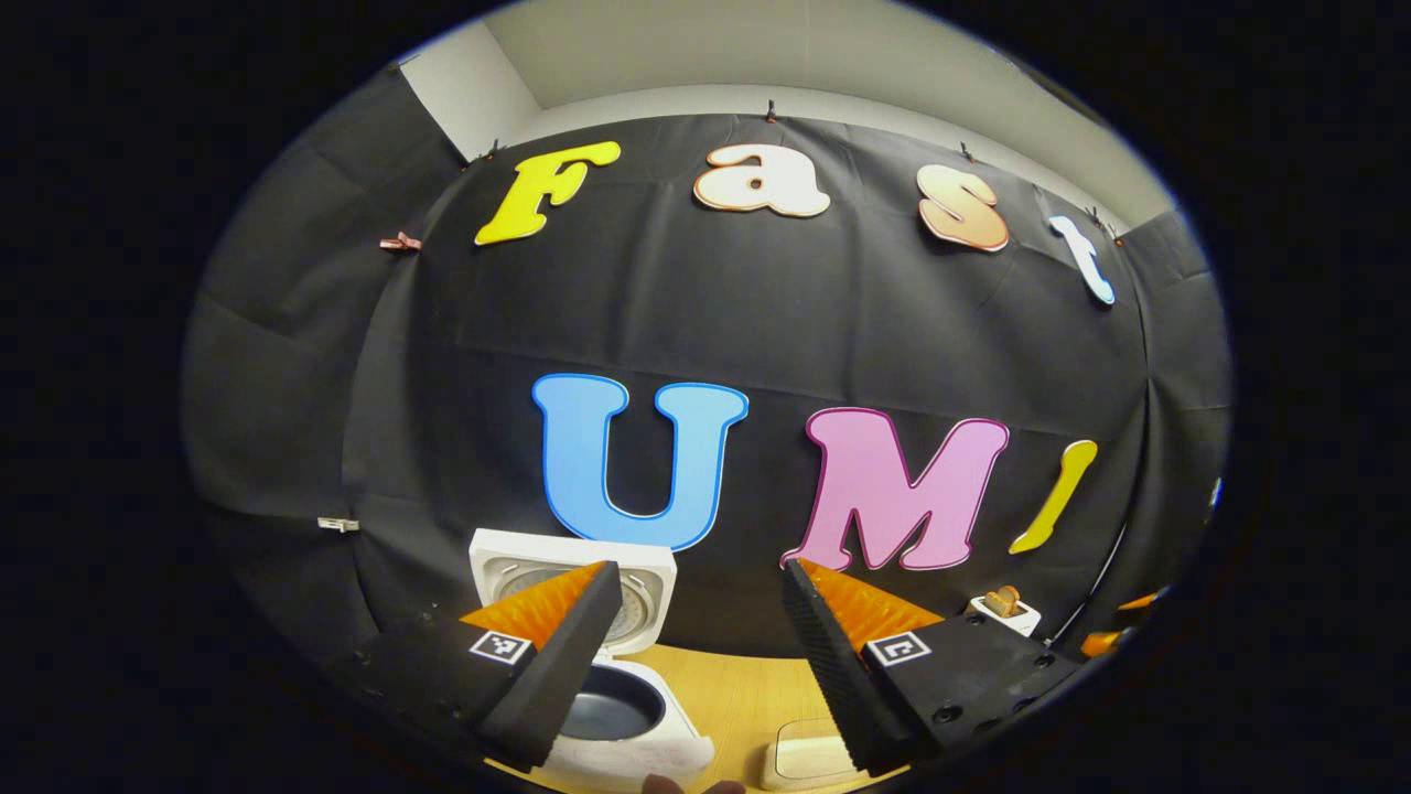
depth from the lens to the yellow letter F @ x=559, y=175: 556 mm
